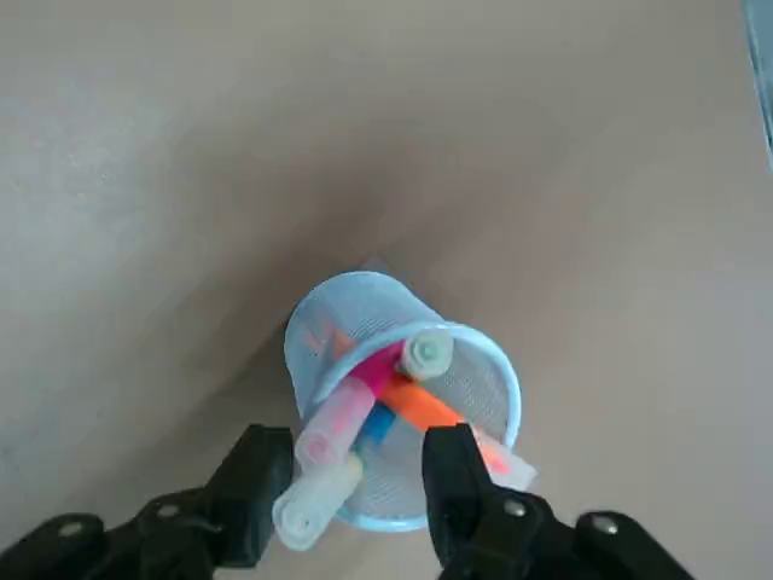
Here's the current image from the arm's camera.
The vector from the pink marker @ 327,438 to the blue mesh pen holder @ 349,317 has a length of 64 mm.
